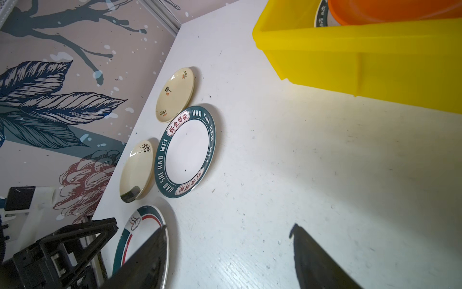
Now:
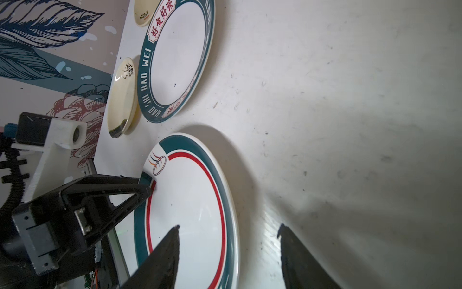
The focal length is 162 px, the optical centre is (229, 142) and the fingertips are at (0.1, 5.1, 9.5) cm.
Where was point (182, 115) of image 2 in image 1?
[190, 193]
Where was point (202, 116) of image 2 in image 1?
[204, 196]
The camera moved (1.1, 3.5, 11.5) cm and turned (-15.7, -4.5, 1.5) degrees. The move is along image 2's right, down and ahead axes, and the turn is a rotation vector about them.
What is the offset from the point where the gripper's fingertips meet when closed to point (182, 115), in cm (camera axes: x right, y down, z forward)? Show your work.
Match in image 1: (190, 193)
Lens distortion: small, but non-square pixels can throw off triangulation
Estimated depth ~ 20.7 cm
Right of the camera ~ -5.9 cm
Down from the camera ~ -3.3 cm
Offset = (right, down, depth) - fingertips = (-5.9, -3.3, 20.7) - (0.1, 5.1, 9.5) = (-6.0, -8.4, 11.2) cm
Between the fingers? no
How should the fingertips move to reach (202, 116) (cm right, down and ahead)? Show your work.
Match in image 1: (204, 196)
Lens distortion: small, but non-square pixels can throw off triangulation
Estimated depth ~ 18.0 cm
Right of the camera ~ -3.0 cm
Down from the camera ~ -2.7 cm
Offset = (right, down, depth) - fingertips = (-3.0, -2.7, 18.0) - (0.1, 5.1, 9.5) = (-3.1, -7.8, 8.5) cm
Between the fingers? no
